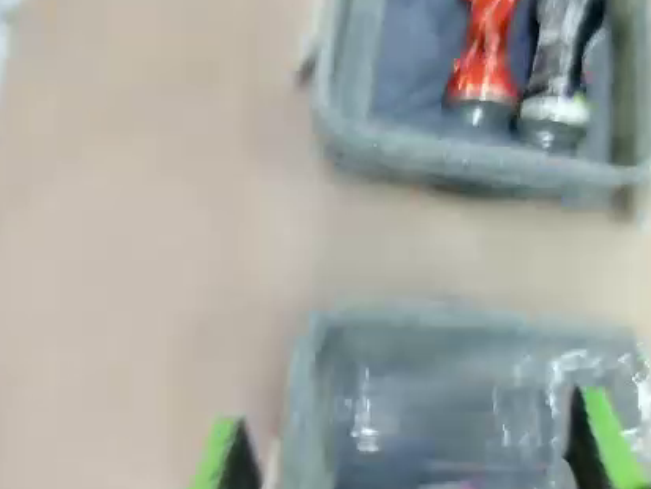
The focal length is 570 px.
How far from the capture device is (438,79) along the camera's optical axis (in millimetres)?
421

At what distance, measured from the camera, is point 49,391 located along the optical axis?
405 millimetres

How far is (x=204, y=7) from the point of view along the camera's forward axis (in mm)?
450

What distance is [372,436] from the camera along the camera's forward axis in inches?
14.94

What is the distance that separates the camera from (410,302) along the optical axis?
1.314 ft

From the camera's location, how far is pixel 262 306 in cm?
40.8

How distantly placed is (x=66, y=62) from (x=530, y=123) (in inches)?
15.14

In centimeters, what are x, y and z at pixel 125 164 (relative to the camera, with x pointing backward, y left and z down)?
(-43.0, 15.8, -6.3)

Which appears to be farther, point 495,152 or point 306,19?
point 306,19

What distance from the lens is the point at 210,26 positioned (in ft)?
1.464

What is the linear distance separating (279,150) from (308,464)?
23.2 cm

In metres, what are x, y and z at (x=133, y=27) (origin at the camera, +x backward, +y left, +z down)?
(-0.451, 0.168, -0.186)

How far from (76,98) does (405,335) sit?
1.098ft

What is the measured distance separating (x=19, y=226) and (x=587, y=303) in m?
0.454

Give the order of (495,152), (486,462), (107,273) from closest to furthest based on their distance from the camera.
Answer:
(495,152) → (486,462) → (107,273)

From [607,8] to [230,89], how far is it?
1.036 feet

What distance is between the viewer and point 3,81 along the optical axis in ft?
1.482

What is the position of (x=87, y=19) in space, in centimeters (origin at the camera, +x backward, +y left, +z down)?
(-45.6, 21.6, -20.0)

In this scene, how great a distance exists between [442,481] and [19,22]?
21.18 inches

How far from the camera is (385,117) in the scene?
41.6 centimetres

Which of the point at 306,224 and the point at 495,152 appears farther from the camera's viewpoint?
the point at 306,224

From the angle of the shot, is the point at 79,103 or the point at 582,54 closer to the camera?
the point at 582,54

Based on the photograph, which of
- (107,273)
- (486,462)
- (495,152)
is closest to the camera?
(495,152)
